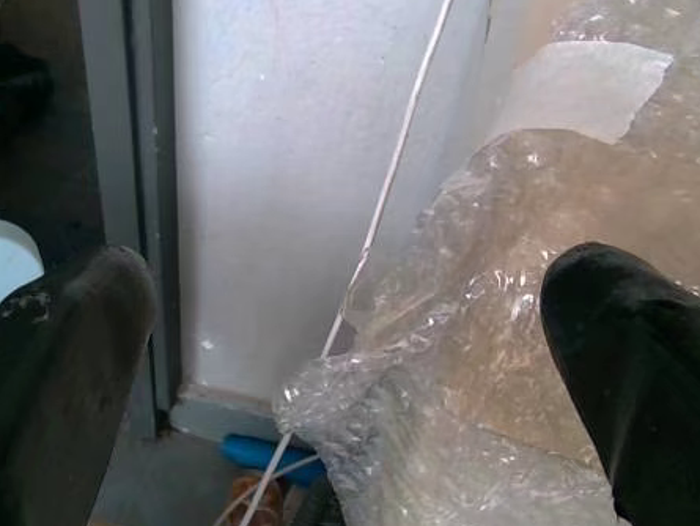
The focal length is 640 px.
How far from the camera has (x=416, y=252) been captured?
0.185 m

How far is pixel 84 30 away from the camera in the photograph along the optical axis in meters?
0.612

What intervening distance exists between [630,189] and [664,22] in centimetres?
6.6

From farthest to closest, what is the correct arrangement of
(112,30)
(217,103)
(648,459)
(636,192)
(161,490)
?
(161,490), (217,103), (112,30), (636,192), (648,459)

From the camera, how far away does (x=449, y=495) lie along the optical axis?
17.0 cm

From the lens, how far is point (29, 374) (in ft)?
0.203

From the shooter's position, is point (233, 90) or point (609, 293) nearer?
point (609, 293)

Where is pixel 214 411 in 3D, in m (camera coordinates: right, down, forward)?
(-0.202, 0.223, 0.947)

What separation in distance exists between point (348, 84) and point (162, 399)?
539mm

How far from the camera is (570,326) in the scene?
95 mm

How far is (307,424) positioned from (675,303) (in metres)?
0.124

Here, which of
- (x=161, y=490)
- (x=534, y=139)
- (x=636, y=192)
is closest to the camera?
(x=636, y=192)

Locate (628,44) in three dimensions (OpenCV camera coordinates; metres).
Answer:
(0.075, -0.059, 0.173)

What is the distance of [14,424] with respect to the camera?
0.190ft

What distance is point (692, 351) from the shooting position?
0.071 m

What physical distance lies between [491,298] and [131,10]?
58.0 centimetres

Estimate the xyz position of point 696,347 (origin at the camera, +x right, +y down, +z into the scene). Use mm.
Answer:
(38, 9, 72)

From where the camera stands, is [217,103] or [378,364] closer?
[378,364]

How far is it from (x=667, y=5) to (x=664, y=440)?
0.499ft

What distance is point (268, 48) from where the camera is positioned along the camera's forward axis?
0.665m

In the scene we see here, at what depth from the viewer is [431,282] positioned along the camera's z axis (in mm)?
168

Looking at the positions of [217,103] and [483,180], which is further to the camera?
[217,103]

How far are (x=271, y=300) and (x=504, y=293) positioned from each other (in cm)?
72.7
